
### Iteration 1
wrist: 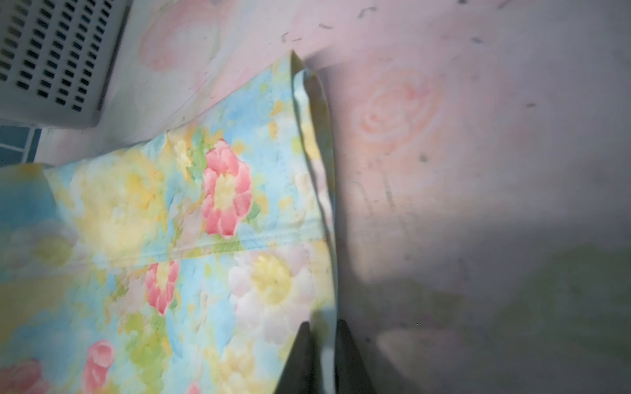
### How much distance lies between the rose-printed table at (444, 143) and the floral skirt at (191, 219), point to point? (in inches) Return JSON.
{"result_in": 6}

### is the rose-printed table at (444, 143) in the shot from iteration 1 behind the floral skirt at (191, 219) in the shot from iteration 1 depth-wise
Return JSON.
{"result": false}


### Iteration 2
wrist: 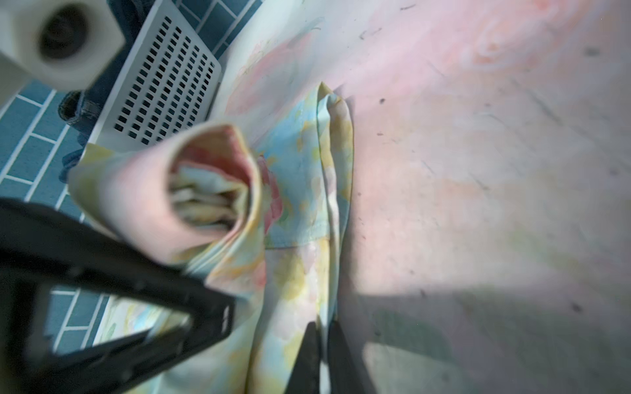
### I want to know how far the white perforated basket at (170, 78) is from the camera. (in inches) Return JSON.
{"result_in": 12}


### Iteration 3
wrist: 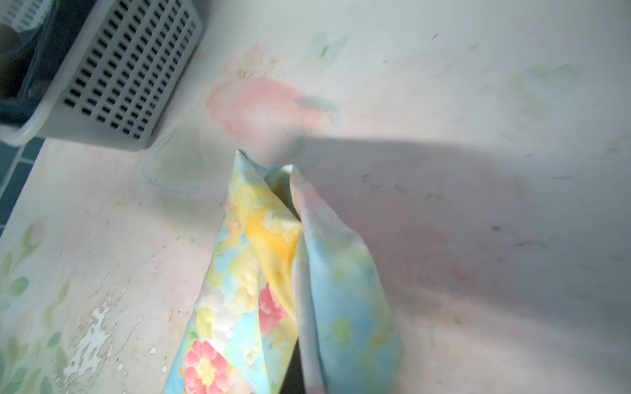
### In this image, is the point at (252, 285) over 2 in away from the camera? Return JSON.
{"result": true}

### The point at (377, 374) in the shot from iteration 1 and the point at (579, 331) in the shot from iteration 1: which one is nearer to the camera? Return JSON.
{"result": "point at (579, 331) in the shot from iteration 1"}

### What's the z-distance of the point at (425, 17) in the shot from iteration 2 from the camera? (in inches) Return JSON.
{"result_in": 5}

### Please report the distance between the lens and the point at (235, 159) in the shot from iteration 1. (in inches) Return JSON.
{"result_in": 5}

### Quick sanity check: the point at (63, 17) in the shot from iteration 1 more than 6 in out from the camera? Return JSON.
{"result": true}

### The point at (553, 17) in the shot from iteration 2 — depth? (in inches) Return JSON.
{"result_in": 3}

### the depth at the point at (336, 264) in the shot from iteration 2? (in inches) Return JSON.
{"result_in": 4}

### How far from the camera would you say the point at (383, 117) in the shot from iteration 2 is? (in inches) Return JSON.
{"result_in": 5}

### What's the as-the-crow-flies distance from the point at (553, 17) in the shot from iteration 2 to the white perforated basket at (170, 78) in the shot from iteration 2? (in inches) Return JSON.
{"result_in": 15}

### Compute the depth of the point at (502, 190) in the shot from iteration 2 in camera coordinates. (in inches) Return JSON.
{"result_in": 3}

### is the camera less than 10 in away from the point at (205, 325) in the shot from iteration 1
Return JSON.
{"result": true}

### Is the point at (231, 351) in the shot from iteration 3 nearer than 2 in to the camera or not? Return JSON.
{"result": false}

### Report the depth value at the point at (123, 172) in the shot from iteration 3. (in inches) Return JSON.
{"result_in": 12}

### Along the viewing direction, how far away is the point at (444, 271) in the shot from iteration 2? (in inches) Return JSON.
{"result_in": 3}

